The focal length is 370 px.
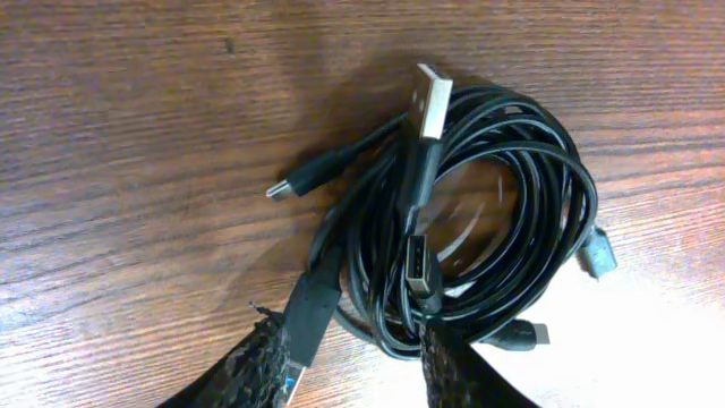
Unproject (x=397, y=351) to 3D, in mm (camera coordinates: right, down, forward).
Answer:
(12, 51, 127)

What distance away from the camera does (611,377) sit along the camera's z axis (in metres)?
0.21

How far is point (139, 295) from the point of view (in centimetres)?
10.8

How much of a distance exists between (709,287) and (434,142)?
24.2 centimetres

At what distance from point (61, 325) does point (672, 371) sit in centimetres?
31.7

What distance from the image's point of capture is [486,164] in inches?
5.27

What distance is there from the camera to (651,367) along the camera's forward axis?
221 millimetres

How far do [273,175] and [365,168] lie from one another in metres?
0.03

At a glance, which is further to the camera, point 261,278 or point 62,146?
point 261,278

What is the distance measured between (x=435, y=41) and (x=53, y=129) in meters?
0.11

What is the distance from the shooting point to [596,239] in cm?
15.7

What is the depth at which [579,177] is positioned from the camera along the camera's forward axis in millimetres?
122

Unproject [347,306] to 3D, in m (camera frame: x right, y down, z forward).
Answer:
(-0.006, 0.037, 0.132)

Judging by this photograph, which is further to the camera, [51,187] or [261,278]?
[261,278]

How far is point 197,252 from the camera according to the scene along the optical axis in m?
0.11

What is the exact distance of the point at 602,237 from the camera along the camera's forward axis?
6.21 inches

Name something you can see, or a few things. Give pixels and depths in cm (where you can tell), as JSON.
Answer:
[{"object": "flat USB plug", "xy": [308, 320], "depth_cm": 11.3}, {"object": "cables", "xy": [497, 215]}]

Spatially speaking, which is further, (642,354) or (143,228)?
(642,354)
